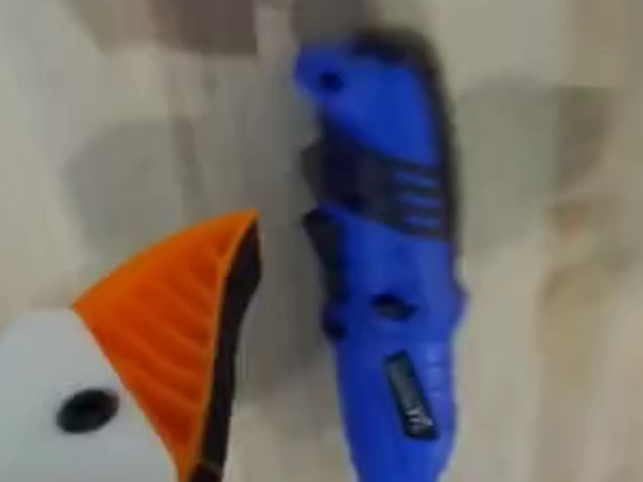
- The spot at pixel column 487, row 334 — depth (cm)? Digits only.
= 34.5
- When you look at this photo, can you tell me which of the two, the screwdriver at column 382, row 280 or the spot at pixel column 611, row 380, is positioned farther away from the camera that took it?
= spot at pixel column 611, row 380
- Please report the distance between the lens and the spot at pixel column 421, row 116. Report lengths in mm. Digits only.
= 238
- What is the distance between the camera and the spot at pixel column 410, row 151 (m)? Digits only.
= 0.242
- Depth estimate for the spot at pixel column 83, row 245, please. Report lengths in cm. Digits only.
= 28.7
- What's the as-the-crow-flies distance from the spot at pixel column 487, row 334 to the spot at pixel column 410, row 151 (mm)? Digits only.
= 132
